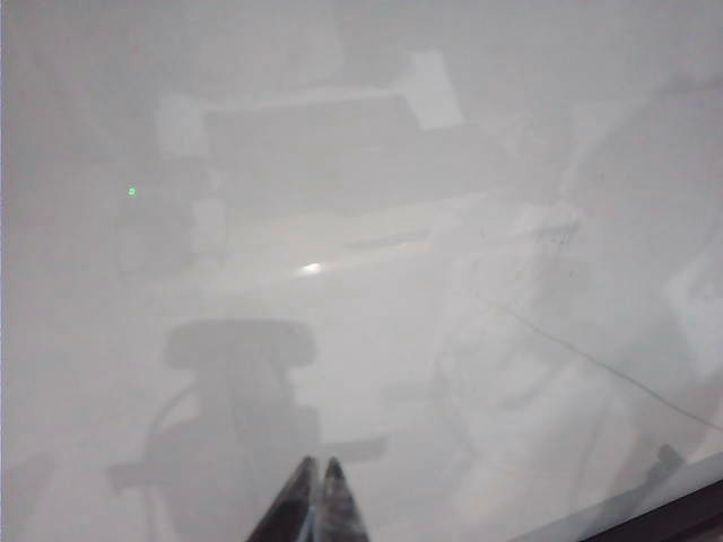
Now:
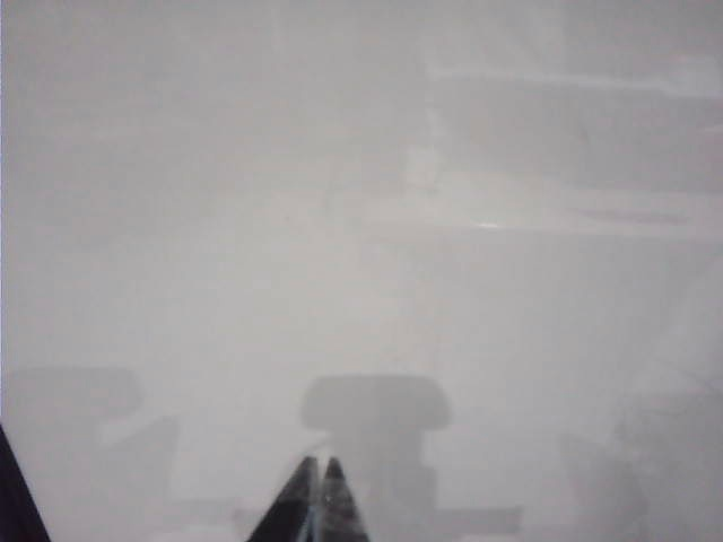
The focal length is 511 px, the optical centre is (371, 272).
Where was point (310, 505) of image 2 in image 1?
on the gripper
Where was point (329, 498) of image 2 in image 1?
on the gripper
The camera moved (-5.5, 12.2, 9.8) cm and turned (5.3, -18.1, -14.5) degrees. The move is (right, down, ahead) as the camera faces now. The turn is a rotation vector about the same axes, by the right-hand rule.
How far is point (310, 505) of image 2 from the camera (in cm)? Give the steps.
Match in image 1: it moves with the camera, so can't triangulate
Depth ≈ 8.4 cm
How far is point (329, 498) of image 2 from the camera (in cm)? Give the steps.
Match in image 1: it moves with the camera, so can't triangulate
Depth ≈ 8.4 cm
